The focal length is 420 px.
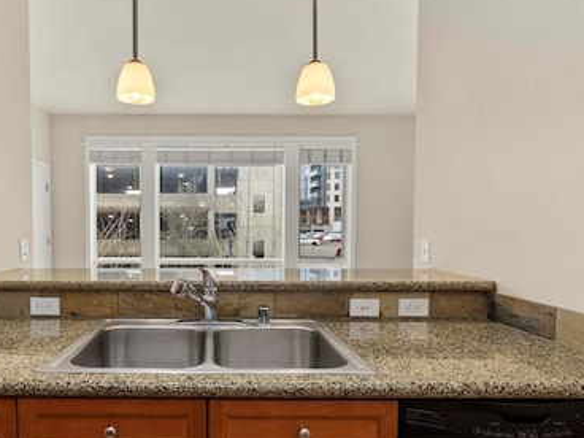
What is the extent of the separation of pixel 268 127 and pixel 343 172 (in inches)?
42.2

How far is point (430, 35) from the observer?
7.18 ft

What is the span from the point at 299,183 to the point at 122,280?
381cm

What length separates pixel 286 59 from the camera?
11.6ft

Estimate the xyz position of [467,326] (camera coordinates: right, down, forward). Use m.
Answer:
(0.61, 0.39, 1.66)

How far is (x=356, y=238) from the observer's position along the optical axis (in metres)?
5.42

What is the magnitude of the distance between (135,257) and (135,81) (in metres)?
3.48

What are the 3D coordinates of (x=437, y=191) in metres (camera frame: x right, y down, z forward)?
(0.63, -0.12, 2.11)

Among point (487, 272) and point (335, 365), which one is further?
point (487, 272)

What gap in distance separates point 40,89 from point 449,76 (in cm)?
363

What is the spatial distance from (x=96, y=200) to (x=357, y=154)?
3.25 m

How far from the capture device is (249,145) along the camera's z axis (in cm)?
512

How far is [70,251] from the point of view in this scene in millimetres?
4684

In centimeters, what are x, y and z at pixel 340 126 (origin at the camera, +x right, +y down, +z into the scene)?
(52, -111, 537)

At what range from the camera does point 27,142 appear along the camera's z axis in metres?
1.92

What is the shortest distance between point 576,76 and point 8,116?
210 centimetres

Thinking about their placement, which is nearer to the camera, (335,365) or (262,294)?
(335,365)

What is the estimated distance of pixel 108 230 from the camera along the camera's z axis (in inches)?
189

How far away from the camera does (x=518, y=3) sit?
1.60m

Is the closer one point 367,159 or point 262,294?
point 262,294

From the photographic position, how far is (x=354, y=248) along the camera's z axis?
5427 millimetres

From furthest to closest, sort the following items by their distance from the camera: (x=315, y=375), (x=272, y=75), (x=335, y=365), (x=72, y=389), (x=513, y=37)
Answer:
(x=272, y=75) > (x=513, y=37) > (x=335, y=365) > (x=315, y=375) > (x=72, y=389)

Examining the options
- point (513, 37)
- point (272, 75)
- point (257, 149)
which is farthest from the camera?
point (257, 149)
